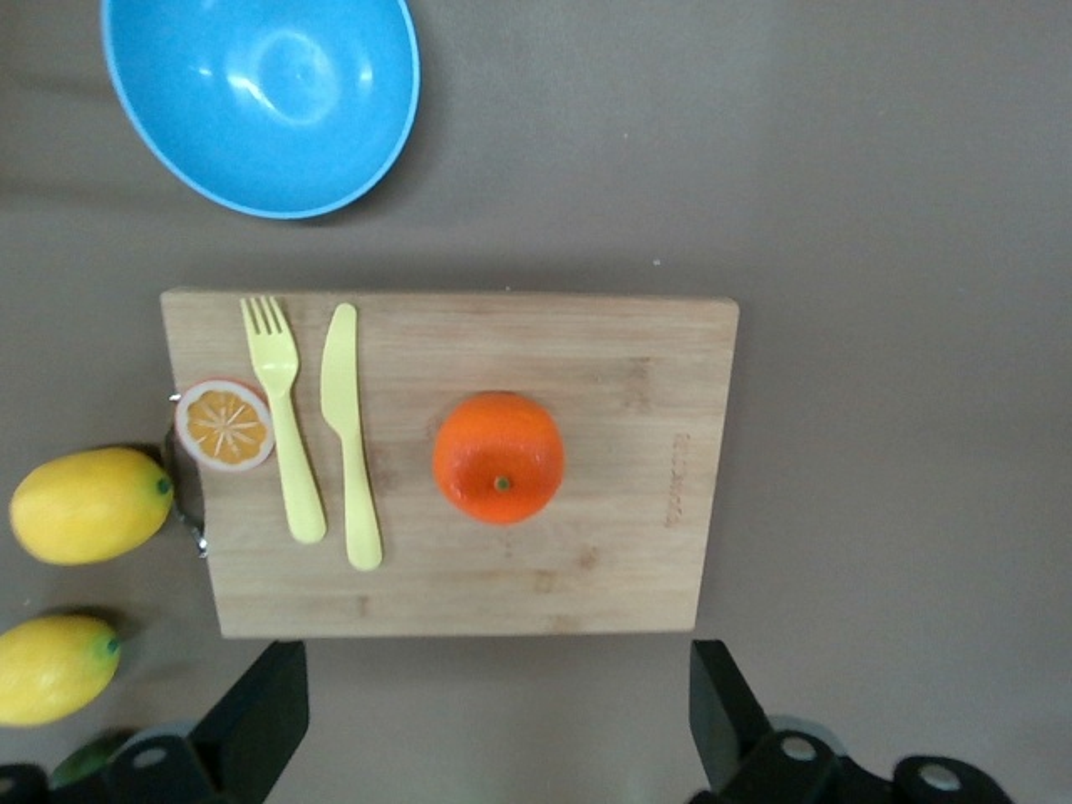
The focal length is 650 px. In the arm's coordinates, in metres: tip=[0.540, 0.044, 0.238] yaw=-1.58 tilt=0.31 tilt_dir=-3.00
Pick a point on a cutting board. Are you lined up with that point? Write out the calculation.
Cutting board: pixel (630, 372)
Going straight down, the gripper lands at: (502, 360)
Error right in the image ≈ 0.077 m
Error up in the image ≈ -0.011 m
Image right, in the arm's axes = (cos(yaw), sin(yaw)) = (cos(-1.58), sin(-1.58)) = (-0.009, -1.000)
Image up, in the arm's axes = (-sin(yaw), cos(yaw)) = (1.000, -0.009)
Move = error right × image right + error up × image up = 0.077 × (-0.009, -1.000) + (-0.011) × (1.000, -0.009) = (-0.012, -0.077) m
Goal = tip + move = (0.540, 0.044) + (-0.012, -0.077) = (0.528, -0.033) m
Length of the move = √((-0.012)² + (-0.077)²) = 0.078 m
Lined up (within 0.02 m)? 0.078 ≥ 0.02, so no
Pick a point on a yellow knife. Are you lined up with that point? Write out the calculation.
Yellow knife: pixel (340, 406)
Going straight down, the gripper lands at: (502, 360)
Error right in the image ≈ -0.097 m
Error up in the image ≈ -0.023 m
Image right, in the arm's axes = (cos(yaw), sin(yaw)) = (cos(-1.58), sin(-1.58)) = (-0.009, -1.000)
Image up, in the arm's axes = (-sin(yaw), cos(yaw)) = (1.000, -0.009)
Move = error right × image right + error up × image up = -0.097 × (-0.009, -1.000) + (-0.023) × (1.000, -0.009) = (-0.022, 0.097) m
Goal = tip + move = (0.540, 0.044) + (-0.022, 0.097) = (0.518, 0.141) m
Length of the move = √((-0.022)² + 0.097²) = 0.099 m
Lined up (within 0.02 m)? 0.099 ≥ 0.02, so no
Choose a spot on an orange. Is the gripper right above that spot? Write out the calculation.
Orange: pixel (499, 453)
Going straight down, the gripper lands at: (502, 360)
Error right in the image ≈ -0.003 m
Error up in the image ≈ -0.035 m
Image right, in the arm's axes = (cos(yaw), sin(yaw)) = (cos(-1.58), sin(-1.58)) = (-0.009, -1.000)
Image up, in the arm's axes = (-sin(yaw), cos(yaw)) = (1.000, -0.009)
Move = error right × image right + error up × image up = -0.003 × (-0.009, -1.000) + (-0.035) × (1.000, -0.009) = (-0.035, 0.003) m
Goal = tip + move = (0.540, 0.044) + (-0.035, 0.003) = (0.505, 0.047) m
Length of the move = √((-0.035)² + 0.003²) = 0.035 m
Lined up (within 0.02 m)? 0.035 ≥ 0.02, so no
